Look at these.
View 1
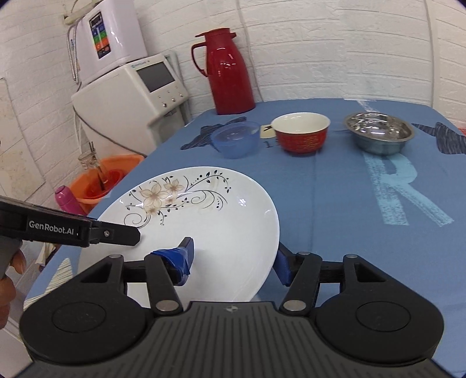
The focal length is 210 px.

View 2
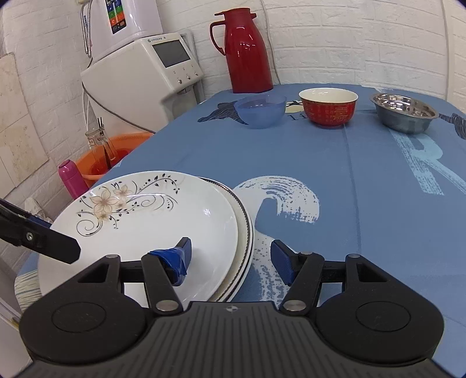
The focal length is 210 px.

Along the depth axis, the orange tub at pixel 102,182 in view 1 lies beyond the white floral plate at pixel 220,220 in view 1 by 567 mm.
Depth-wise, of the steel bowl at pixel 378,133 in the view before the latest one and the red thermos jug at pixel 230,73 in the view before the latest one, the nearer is the steel bowl.
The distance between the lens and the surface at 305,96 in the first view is 693 mm.
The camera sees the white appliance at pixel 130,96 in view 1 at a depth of 625 mm.
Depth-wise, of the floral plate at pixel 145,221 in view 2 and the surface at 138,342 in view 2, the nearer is the surface at 138,342 in view 2.
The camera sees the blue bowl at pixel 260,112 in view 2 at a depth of 364 mm.
